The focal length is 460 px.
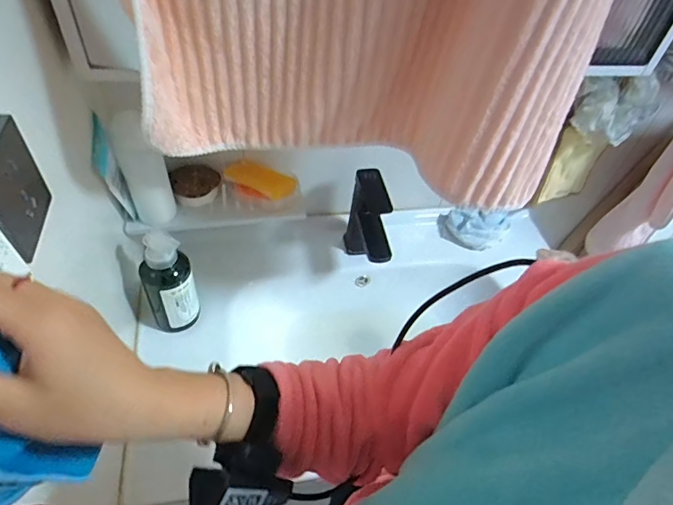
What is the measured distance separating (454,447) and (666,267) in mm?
139

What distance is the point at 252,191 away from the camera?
0.744 m

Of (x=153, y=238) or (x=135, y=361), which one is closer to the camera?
(x=135, y=361)

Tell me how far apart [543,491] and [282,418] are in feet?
0.584

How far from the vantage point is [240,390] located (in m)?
0.313

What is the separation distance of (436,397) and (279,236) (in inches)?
24.76

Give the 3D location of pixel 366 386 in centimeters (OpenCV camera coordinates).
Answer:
(2.4, 10.6, 35.8)

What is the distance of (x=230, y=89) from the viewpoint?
49.3cm

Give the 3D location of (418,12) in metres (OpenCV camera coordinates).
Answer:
(0.078, -0.226, 0.430)

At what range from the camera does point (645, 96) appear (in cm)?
83.3

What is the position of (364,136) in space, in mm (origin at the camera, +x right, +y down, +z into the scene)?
(33, -136, 536)

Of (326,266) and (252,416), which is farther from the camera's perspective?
(326,266)

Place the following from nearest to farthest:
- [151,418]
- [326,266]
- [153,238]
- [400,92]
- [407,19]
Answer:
[151,418]
[407,19]
[400,92]
[153,238]
[326,266]

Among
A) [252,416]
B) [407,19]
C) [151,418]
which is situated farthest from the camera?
[407,19]

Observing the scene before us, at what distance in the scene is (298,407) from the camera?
1.079 ft

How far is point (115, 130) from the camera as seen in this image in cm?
61.0

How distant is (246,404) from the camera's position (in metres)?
0.307

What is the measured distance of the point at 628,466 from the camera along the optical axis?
7.13 inches

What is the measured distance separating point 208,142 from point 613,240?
866 mm

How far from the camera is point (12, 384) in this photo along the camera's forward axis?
0.750 feet

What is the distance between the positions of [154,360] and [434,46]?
2.075ft

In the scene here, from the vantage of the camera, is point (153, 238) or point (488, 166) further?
point (153, 238)

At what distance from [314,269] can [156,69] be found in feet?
1.702
